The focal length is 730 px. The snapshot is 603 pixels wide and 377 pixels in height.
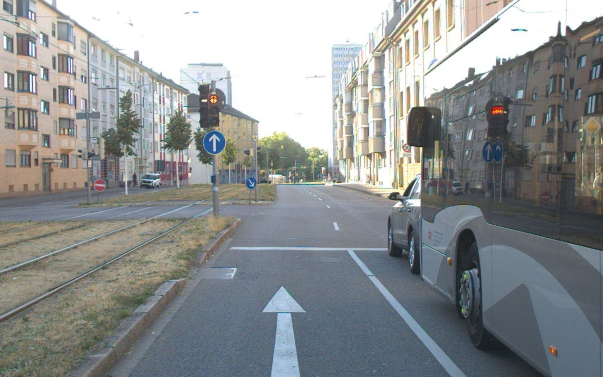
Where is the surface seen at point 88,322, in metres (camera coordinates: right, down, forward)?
(-2.08, 1.24, 7.11)

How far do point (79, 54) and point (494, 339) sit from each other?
235 ft

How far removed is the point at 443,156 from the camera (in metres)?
7.74

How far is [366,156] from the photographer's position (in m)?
78.3

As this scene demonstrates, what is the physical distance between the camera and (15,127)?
5571cm

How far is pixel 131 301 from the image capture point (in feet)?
26.6

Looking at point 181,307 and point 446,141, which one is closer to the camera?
point 446,141

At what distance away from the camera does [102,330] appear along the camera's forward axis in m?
6.71

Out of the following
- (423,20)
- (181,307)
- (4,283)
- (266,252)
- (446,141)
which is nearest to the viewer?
(446,141)

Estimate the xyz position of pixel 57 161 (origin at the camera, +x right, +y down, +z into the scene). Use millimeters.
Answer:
(-20918, -2156, 62271)

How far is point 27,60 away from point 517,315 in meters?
57.1

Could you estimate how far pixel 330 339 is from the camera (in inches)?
275

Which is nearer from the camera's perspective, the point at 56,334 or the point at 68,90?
the point at 56,334

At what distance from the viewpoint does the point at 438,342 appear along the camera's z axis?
22.6 feet

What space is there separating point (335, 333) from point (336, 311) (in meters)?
1.09

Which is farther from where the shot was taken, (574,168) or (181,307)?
(181,307)

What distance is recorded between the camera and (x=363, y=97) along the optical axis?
74.9 m

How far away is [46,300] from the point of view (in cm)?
884

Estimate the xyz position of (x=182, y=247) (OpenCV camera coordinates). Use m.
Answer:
(-2.40, 1.13, 14.72)

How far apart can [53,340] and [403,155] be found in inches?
1801

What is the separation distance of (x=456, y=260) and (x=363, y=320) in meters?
1.20

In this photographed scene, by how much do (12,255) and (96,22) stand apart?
7.73 metres

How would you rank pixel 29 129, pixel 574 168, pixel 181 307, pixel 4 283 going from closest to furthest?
pixel 574 168 → pixel 181 307 → pixel 4 283 → pixel 29 129
